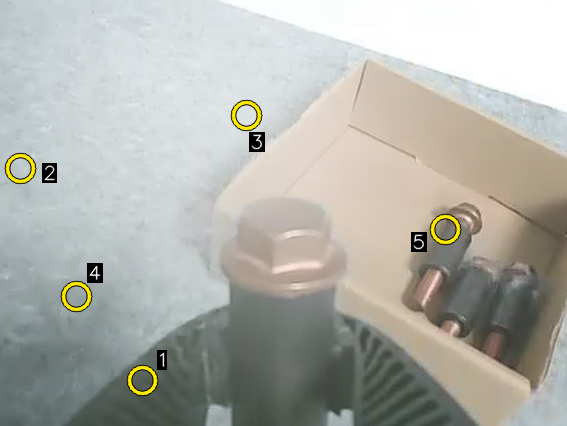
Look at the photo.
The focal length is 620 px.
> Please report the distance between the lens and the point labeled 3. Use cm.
about 40.3 cm
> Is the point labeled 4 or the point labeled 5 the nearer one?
the point labeled 4
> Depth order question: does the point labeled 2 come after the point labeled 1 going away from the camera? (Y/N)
Y
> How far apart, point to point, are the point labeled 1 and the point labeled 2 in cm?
about 27.6 cm
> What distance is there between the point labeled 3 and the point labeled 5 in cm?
about 14.8 cm
